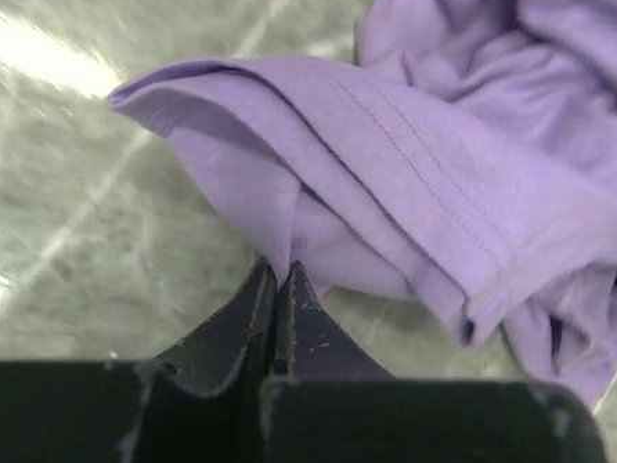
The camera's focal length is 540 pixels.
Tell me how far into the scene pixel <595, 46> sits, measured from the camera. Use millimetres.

It's about 209 millimetres away.

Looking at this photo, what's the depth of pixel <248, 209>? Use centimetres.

The depth is 14.9 centimetres.

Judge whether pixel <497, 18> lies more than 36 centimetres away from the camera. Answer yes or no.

No

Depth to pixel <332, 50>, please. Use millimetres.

Around 233 millimetres.

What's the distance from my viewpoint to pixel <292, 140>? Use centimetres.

About 14.5 centimetres.

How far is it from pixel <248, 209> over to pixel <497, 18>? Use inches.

Roughly 6.3 inches.

